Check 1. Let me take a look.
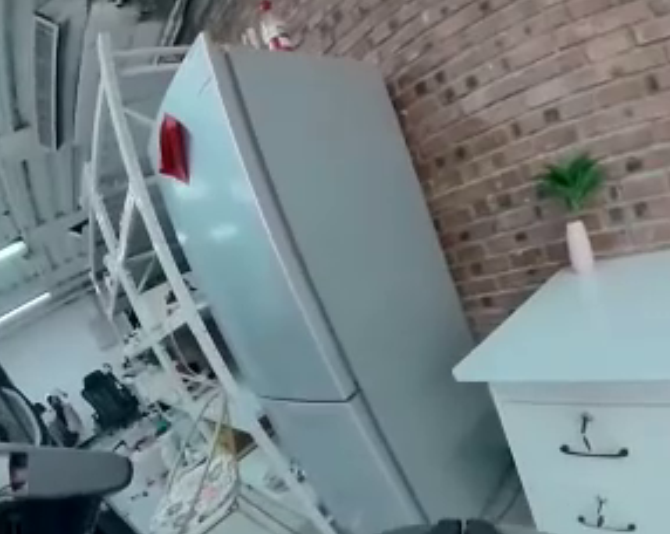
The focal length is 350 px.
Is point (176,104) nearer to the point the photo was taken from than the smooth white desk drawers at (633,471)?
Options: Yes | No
No
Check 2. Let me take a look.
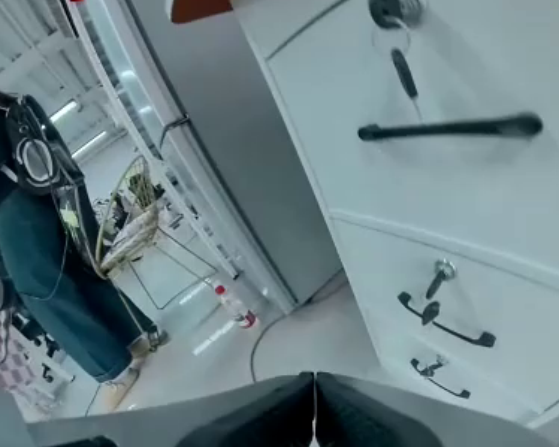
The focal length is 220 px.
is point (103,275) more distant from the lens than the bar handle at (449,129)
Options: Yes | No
Yes
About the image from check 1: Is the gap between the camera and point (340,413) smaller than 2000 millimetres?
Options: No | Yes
Yes
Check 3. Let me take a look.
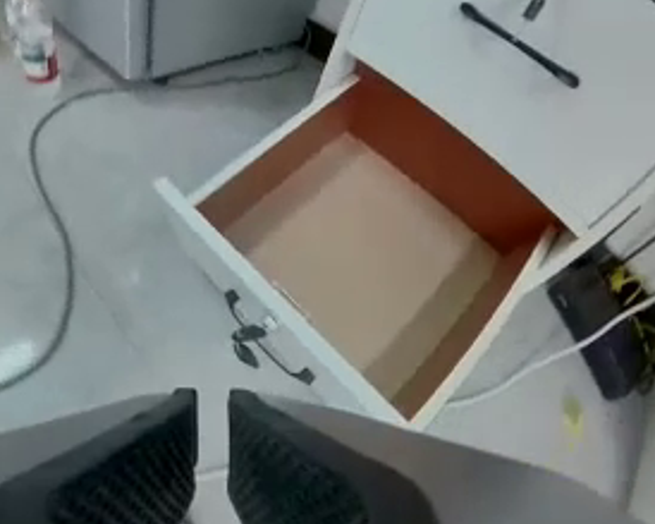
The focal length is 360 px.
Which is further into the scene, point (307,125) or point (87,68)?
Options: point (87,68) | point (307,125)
point (87,68)
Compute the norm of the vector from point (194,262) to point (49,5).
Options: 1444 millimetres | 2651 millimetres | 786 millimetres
786 millimetres
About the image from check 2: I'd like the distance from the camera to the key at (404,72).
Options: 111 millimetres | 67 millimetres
111 millimetres
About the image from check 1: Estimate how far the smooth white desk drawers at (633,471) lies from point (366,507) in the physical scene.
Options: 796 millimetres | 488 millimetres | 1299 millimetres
796 millimetres
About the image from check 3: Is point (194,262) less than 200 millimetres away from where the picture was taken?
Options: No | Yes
No
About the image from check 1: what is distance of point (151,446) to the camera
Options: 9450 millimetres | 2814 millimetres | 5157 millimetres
2814 millimetres
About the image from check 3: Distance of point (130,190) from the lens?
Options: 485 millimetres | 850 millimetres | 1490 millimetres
485 millimetres
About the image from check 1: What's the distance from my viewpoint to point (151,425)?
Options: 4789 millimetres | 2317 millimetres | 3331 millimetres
3331 millimetres
